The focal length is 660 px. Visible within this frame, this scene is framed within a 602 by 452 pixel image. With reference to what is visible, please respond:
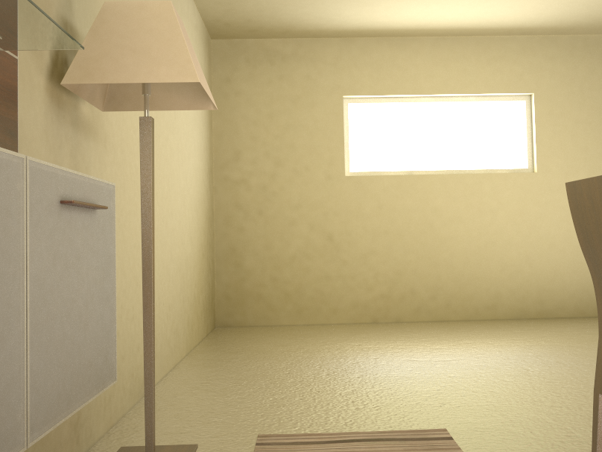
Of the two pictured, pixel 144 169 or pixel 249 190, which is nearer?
pixel 144 169

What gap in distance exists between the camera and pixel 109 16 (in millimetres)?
2498

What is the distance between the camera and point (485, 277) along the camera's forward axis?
684 cm

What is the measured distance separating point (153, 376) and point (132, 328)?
1.04 m

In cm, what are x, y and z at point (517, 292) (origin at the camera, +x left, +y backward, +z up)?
(-226, -683, -69)

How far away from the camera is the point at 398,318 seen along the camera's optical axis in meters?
6.83

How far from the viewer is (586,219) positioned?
1.88 metres

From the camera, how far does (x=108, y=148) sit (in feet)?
10.4

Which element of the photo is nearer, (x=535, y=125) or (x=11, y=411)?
(x=11, y=411)

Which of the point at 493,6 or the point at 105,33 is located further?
the point at 493,6

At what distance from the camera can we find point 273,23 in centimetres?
644

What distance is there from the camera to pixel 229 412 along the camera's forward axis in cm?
340

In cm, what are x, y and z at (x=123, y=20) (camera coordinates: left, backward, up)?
(67, -249, 77)

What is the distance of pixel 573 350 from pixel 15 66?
4288 mm

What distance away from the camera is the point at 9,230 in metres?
1.23

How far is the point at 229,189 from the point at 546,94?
3488 millimetres

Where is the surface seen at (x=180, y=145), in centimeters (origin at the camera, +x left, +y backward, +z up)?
(92, -507, 62)

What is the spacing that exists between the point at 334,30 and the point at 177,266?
10.4 ft

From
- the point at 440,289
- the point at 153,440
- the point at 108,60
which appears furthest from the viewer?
the point at 440,289

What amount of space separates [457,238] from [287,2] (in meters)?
2.92

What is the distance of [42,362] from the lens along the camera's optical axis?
138cm

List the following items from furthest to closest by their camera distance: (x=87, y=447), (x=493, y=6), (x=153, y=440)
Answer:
(x=493, y=6) → (x=87, y=447) → (x=153, y=440)

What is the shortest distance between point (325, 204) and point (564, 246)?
2.55m
